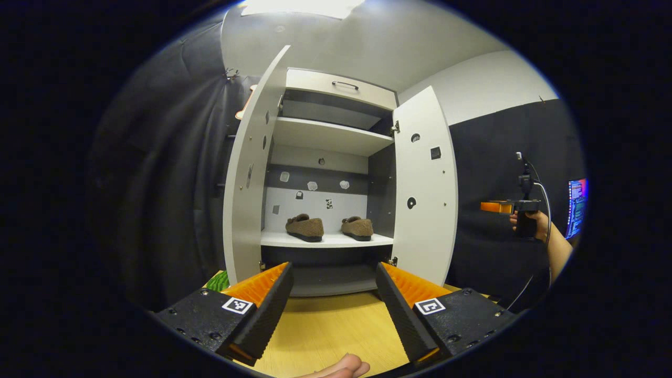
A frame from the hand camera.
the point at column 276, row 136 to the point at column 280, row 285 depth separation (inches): 20.6
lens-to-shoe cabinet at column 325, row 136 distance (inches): 24.5
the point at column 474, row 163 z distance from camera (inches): 34.8
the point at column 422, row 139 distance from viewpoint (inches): 17.5
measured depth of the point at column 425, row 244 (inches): 15.4
